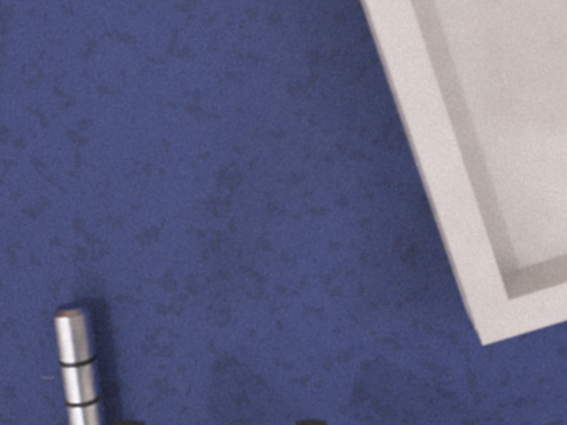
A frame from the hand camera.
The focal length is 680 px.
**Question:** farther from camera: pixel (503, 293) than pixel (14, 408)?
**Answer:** nope

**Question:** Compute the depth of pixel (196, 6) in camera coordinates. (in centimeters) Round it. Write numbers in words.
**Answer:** eleven centimetres

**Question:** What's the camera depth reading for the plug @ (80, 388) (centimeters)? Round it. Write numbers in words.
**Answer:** twelve centimetres

